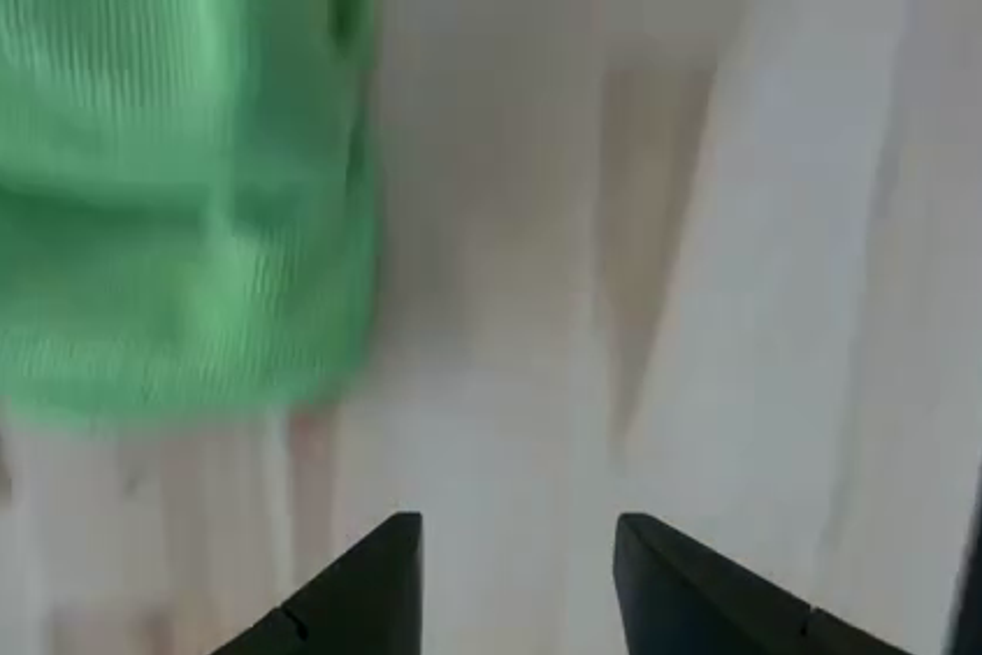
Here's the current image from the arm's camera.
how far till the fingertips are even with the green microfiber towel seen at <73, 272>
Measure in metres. 0.117 meters
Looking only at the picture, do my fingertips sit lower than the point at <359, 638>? no
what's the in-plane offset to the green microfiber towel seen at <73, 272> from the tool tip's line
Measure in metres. left: 0.122 meters / up: 0.022 meters
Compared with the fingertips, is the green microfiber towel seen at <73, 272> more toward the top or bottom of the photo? top
